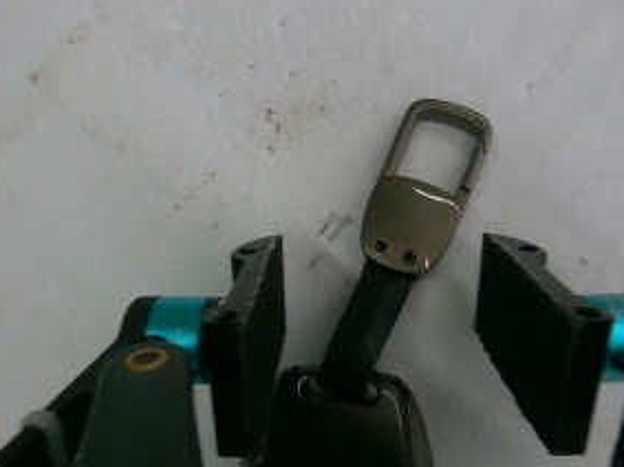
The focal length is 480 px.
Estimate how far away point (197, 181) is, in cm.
12.3
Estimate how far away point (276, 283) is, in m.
0.090
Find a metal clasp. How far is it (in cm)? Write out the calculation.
Location: (413, 210)
Endpoints: (384, 170), (466, 203)
Apparent span = √((466 - 384)² + (203 - 170)²) = 88 px
Real span ≈ 2.0 cm
Distance = focal length × real span / apparent span = 480 × 2.0 / 88 = 10.9 cm
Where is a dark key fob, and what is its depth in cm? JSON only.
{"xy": [340, 465], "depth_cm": 8.9}
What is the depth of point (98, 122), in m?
0.131
